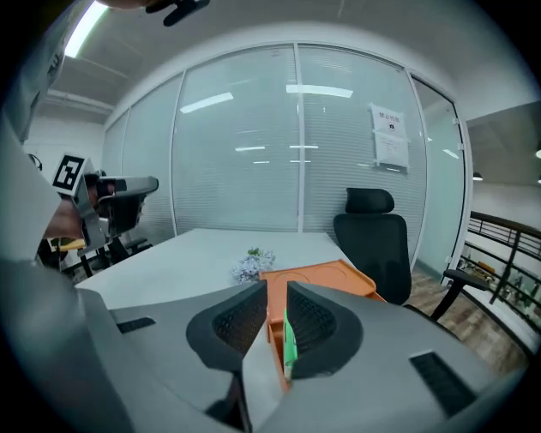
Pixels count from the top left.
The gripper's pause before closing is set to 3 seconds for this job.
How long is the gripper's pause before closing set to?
The pause is set to 3 seconds.

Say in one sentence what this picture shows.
It is a wide-angle view from a gripper facing a white table in an office-like room with a glass partition and a black chair.

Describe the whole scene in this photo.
A gripper with two dark jaws reaches over a white table that holds an orange tray-like object and a small bunch of pale bluish flowers. A black chair with a headrest stands to the right of the table, and a glass partition with white frames runs behind it. A black-and-white square marker is visible on some equipment at the left, and a railing can be seen at the far right.

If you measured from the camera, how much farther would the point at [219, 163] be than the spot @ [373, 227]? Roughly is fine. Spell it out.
twenty-eight centimetres

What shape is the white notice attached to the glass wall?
Rectangular

